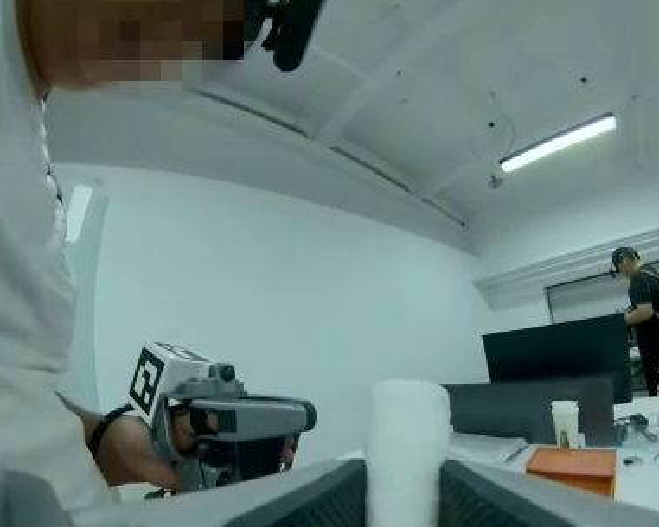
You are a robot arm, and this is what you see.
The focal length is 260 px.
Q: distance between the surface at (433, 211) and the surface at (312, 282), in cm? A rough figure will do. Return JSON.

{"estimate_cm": 246}

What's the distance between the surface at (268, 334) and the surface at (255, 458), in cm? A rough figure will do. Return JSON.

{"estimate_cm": 166}

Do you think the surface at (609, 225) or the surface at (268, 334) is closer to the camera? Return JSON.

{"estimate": "surface at (268, 334)"}

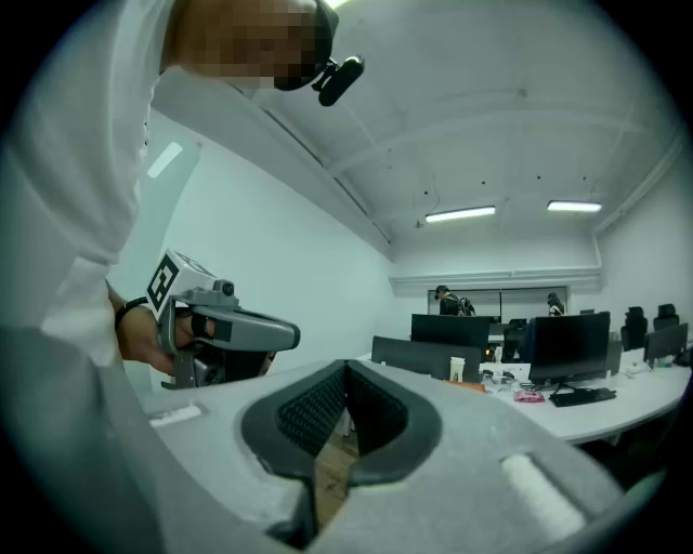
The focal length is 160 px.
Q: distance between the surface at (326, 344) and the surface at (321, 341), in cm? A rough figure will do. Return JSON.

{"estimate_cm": 12}

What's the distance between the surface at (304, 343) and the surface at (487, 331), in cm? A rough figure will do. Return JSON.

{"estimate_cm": 185}

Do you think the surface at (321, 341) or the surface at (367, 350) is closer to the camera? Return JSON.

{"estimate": "surface at (321, 341)"}

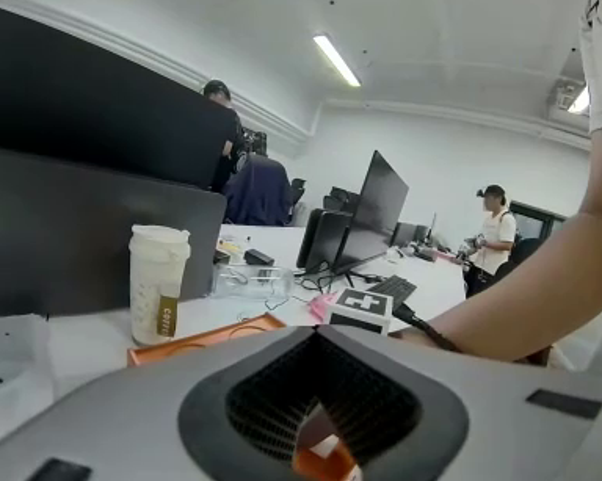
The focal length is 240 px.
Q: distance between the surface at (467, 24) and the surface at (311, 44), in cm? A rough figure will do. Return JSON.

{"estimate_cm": 236}

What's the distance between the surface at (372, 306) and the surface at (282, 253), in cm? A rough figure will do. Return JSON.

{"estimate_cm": 84}

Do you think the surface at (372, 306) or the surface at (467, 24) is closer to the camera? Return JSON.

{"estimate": "surface at (372, 306)"}

